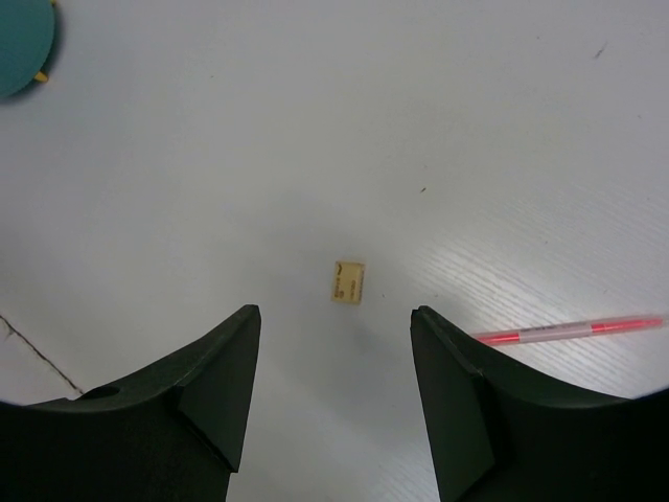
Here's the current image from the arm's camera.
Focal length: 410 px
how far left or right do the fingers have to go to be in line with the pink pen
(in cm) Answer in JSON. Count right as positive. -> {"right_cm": 18.8}
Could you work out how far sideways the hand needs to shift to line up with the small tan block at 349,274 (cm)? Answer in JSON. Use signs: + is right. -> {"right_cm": 1.0}
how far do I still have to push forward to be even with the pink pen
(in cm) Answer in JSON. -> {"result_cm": 6.5}
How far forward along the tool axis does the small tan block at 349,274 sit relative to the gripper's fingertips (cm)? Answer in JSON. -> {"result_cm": 12.1}
